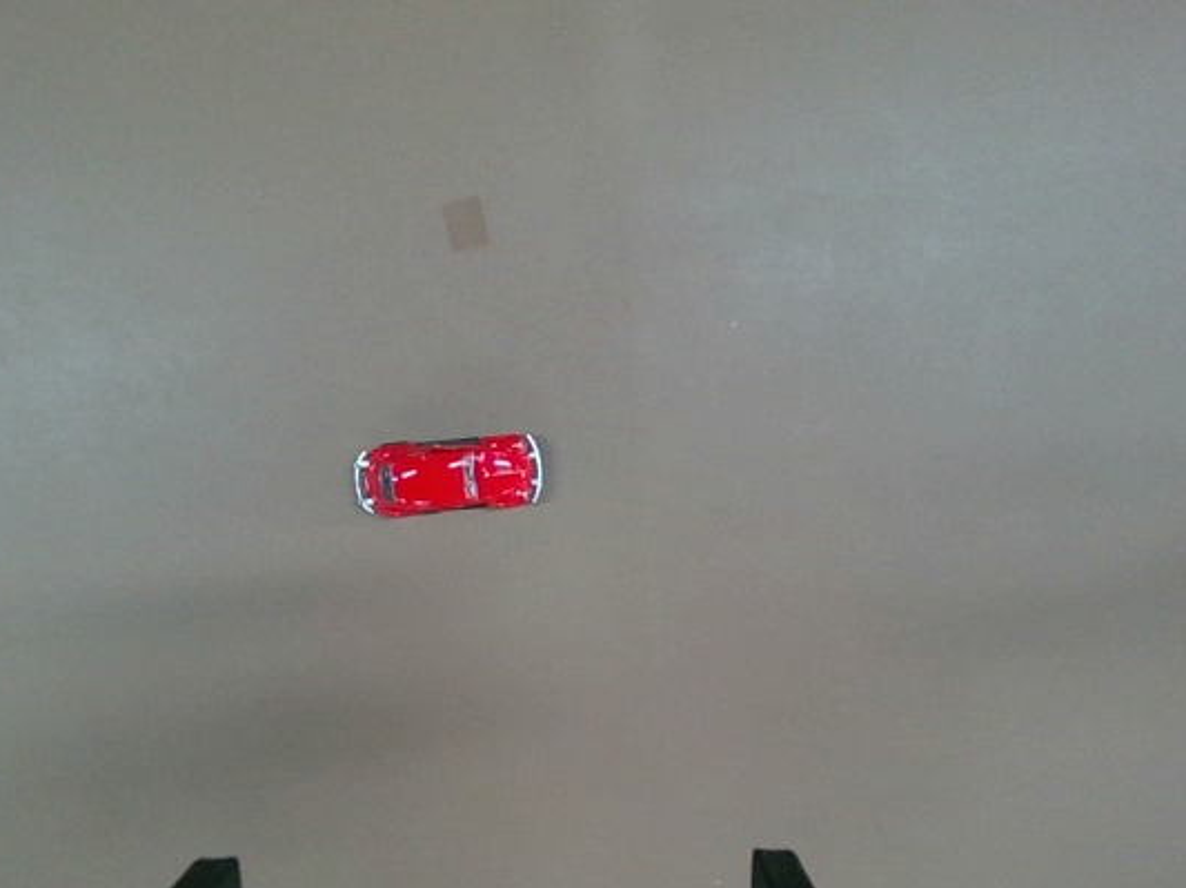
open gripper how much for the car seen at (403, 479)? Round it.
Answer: ~4 centimetres
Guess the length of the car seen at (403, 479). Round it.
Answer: ~12 centimetres
